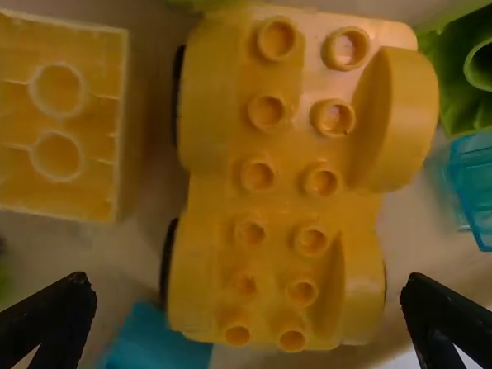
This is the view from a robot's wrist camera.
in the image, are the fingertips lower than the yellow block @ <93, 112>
Yes.
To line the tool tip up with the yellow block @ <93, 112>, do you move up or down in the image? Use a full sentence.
Judging by the wrist camera, the tool tip reaches alignment with the yellow block @ <93, 112> by moving up.
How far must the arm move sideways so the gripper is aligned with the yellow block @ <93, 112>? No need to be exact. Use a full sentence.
With respect to the gripper tips, the lateral displacement of the yellow block @ <93, 112> is 0.04 metres to the left.
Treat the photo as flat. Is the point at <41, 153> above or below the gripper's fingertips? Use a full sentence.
In the photo, the point at <41, 153> is above the gripper's fingertips.
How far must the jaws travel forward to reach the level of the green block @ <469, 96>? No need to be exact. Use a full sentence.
The approach-axis offset between the TCP and the green block @ <469, 96> is 0.02 metres.
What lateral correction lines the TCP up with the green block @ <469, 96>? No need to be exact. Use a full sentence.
Measured left/right from the fingertips, the green block @ <469, 96> sits 0.06 metres to the right.
